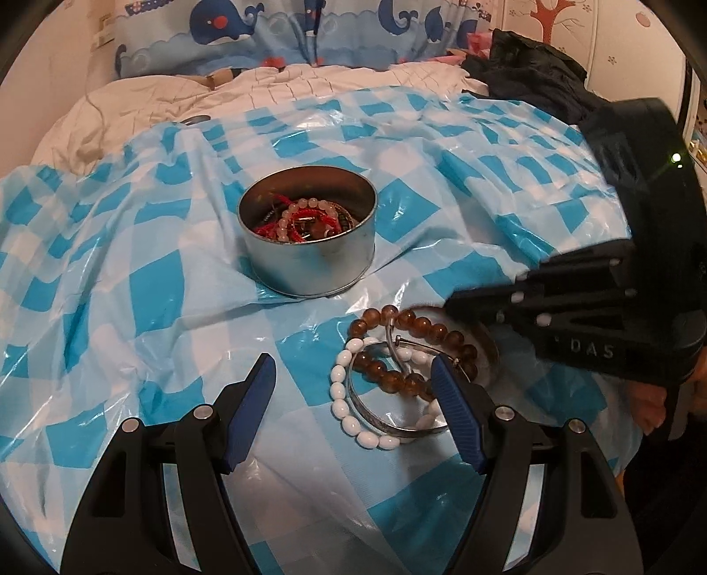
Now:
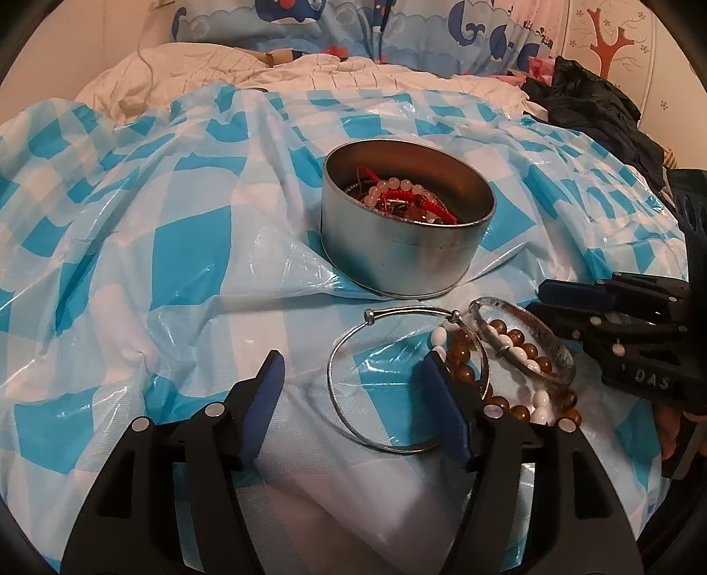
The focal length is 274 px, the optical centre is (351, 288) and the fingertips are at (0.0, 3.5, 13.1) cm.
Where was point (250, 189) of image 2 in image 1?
[195, 228]
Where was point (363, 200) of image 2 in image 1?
[278, 224]
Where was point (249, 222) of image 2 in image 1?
[194, 260]
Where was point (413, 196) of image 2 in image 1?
[316, 212]
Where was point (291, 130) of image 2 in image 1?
[225, 165]
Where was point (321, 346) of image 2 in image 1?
[254, 343]
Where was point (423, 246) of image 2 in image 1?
[321, 256]
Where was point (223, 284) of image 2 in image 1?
[183, 308]
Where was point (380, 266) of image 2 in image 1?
[292, 278]
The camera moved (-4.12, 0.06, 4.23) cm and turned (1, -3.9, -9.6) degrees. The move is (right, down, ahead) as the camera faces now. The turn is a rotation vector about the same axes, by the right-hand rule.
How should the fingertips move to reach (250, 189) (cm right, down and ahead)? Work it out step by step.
Match in image 1: (195, 228)
Lens distortion: too large to triangulate
Estimated depth ~ 17.3 cm
Right of the camera ~ -7.1 cm
Down from the camera ~ -6.9 cm
From the fingertips = (right, down, depth) - fingertips = (-7.1, -6.9, 17.3) - (0.0, 3.5, 13.1) = (-7.1, -10.4, 4.2) cm
Between the fingers? no
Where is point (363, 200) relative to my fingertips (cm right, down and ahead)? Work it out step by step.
Match in image 1: (278, 224)
Lens distortion: small
Corrected for the turn = (278, 224) rotated by (-1, 3.9, 9.6) degrees = (309, 220)
Disparity in x = 309 - 363 = -54 px
Pixels from centre = 309 - 351 = -42 px
Depth = (focal length * move right - pixels from centre * move ahead) / disparity = (274 * (-4.12) - (-42) * 4.23) / (-54) = (-1128.88 - (-177.66)) / (-54) = -951.22 / (-54) = 17.6 cm
Right of the camera ~ 0.8 cm
Down from the camera ~ -5.9 cm
From the fingertips = (right, down, depth) - fingertips = (0.8, -5.9, 17.6) - (0.0, 3.5, 13.1) = (0.8, -9.4, 4.5) cm
Between the fingers? no
